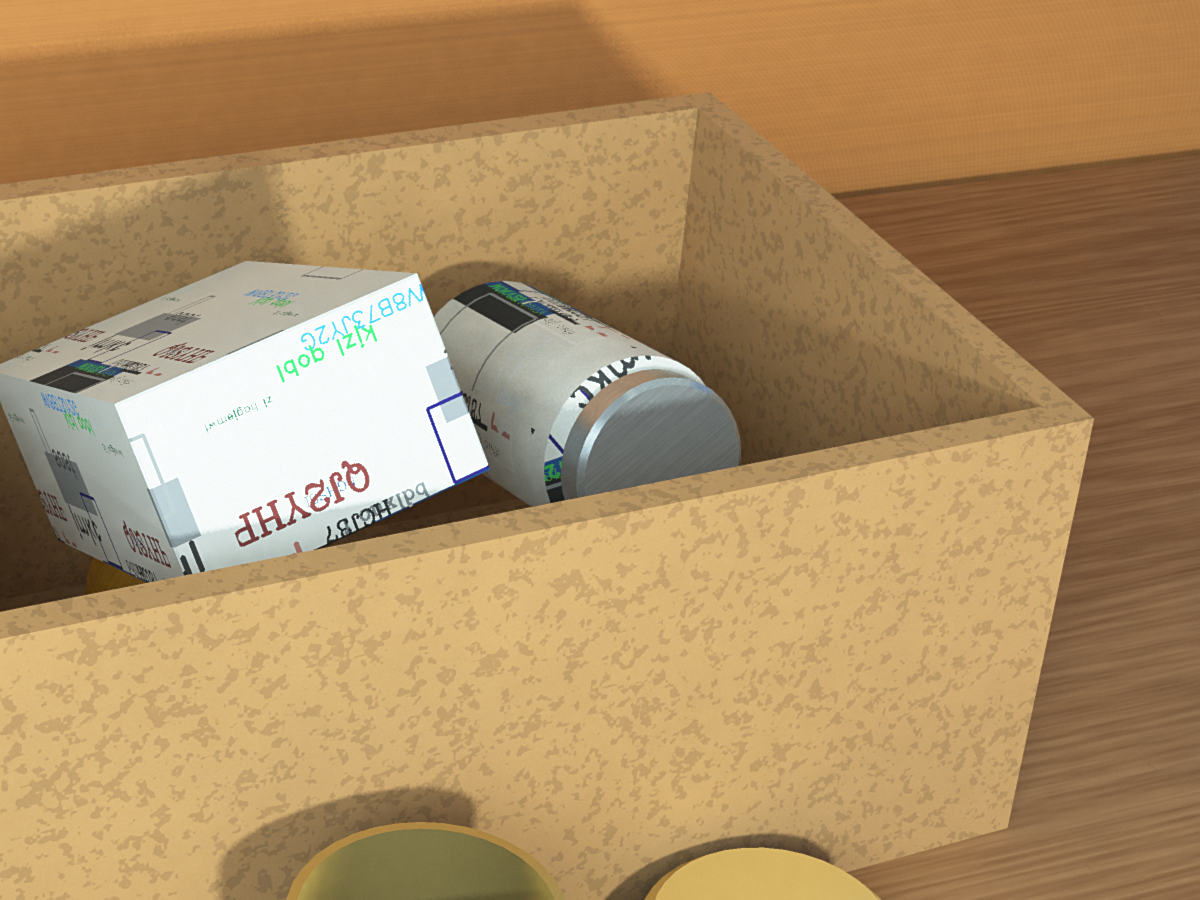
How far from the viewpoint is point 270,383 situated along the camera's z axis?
799 mm

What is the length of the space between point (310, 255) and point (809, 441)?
19.9cm

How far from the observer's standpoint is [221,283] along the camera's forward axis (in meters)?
0.94

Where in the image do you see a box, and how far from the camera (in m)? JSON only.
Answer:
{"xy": [242, 418], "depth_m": 0.796}

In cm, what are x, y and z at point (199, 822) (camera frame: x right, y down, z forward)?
(-11.6, 10.8, 79.0)

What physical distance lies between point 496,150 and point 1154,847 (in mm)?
351

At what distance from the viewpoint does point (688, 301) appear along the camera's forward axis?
1.09m

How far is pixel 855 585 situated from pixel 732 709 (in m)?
0.06

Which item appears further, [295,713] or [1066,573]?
[1066,573]

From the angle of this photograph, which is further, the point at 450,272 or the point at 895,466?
the point at 450,272

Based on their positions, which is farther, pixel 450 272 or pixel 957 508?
pixel 450 272

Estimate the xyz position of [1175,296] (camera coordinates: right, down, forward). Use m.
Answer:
(0.281, -0.075, 1.325)

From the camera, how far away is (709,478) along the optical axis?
32.43 inches

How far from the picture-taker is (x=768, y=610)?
85.2 centimetres

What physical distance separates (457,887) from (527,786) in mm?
57

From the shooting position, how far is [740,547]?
832 mm

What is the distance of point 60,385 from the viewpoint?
0.85 m

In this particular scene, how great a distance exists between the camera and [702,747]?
0.87 m
